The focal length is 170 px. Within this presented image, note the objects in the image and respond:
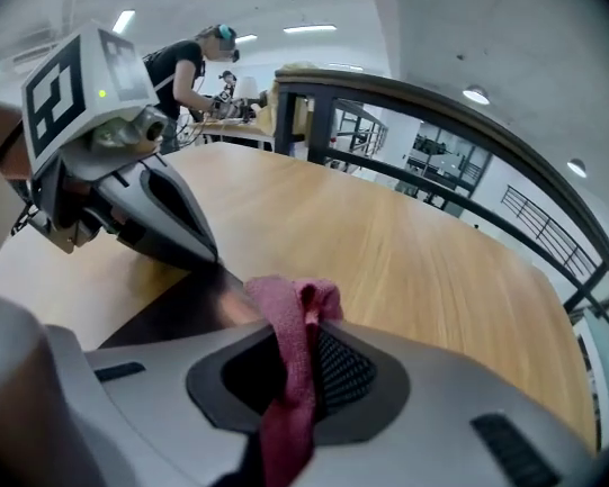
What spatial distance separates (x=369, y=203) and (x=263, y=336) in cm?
28.5

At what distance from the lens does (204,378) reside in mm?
41

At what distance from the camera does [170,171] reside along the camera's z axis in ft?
0.405

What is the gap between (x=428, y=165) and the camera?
14.951 ft

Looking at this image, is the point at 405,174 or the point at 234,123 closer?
the point at 405,174

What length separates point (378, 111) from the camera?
3.365 meters

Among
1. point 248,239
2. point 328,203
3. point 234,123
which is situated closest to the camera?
point 248,239

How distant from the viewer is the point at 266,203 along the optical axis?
0.796 feet

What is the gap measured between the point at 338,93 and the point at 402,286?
0.516 m

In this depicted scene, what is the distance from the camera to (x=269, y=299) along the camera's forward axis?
0.099m

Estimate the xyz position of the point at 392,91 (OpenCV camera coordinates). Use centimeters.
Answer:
(22.7, -38.5, 31.0)

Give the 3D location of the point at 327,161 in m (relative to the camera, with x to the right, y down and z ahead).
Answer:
(0.079, -0.284, 0.544)

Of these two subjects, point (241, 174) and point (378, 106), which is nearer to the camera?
point (241, 174)

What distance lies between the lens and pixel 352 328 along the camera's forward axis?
0.089 metres

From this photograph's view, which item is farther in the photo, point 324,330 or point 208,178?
point 208,178

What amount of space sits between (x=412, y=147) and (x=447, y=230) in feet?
20.373

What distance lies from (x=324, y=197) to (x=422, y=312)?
0.717ft

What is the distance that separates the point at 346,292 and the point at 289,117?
2.005 ft

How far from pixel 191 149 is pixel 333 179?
476 mm

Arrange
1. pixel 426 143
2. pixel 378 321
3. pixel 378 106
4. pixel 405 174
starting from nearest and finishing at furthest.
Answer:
pixel 378 321, pixel 378 106, pixel 405 174, pixel 426 143

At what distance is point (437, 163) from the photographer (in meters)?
4.385

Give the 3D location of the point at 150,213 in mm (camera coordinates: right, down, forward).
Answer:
(-102, -19, 87)

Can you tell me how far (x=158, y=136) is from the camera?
0.094m
